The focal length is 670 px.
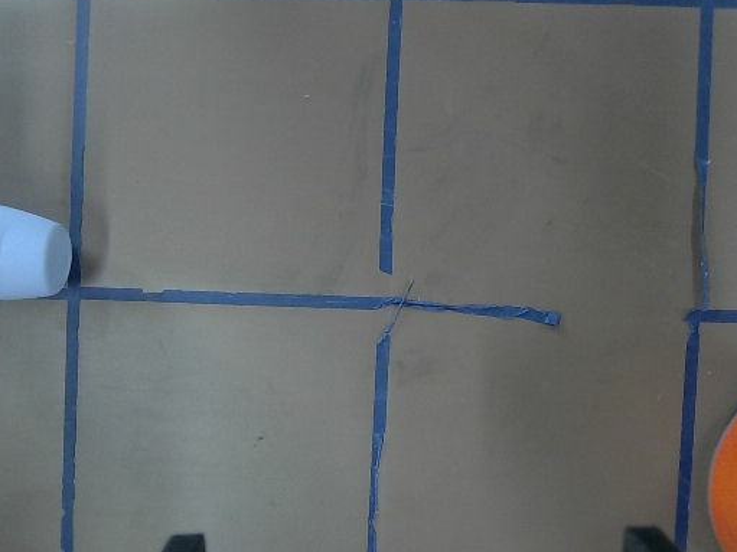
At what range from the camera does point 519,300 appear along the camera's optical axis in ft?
1.711

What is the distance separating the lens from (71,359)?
1.727 feet

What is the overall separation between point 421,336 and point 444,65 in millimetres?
210

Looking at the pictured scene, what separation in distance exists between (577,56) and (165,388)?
0.411 meters

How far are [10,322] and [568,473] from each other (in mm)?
457

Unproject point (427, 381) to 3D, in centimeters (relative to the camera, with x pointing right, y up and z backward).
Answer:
(4.6, -8.2, -52.2)

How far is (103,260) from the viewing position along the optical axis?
1.729 ft

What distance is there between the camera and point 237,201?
0.525 metres

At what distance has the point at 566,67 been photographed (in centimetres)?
52.2

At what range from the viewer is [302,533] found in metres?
0.522

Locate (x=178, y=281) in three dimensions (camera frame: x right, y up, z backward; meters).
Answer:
(-0.150, -0.005, -0.526)

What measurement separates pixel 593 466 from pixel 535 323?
12.1 centimetres

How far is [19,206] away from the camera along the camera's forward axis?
0.528 m

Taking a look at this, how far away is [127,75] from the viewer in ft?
1.729

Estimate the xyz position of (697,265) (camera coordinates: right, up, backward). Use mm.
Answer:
(253, 8, -520)

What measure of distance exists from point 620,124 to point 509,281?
0.147 meters

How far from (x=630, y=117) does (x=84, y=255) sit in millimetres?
439

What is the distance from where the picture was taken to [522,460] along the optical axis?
52.1cm
